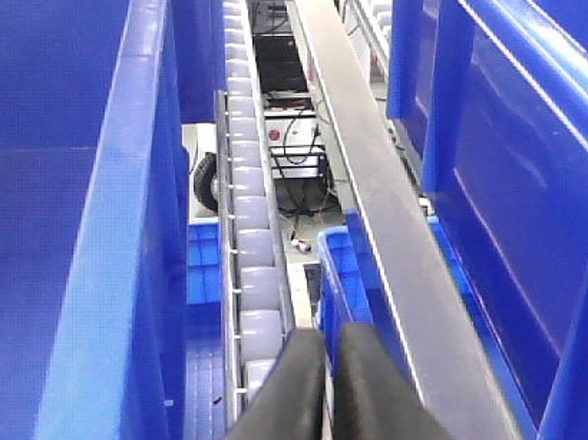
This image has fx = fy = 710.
### what depth is the spot at (408, 274) at
It's roughly 327 millimeters from the lens.

### Given the spot at (380, 314) and the spot at (39, 179), return the one closer to the camera.
The spot at (380, 314) is closer to the camera.

### Estimate the distance from the camera to the steel rail at pixel (379, 214).
That's 366 millimeters.

### Could you figure out which of the spot at (535, 45) and the spot at (278, 293) is farther away?
the spot at (278, 293)

### Find out if the spot at (396, 290) is farther than 130 millimeters from the camera
yes

### Please report the distance between the lens and the spot at (498, 93).
It's 338 millimeters away.

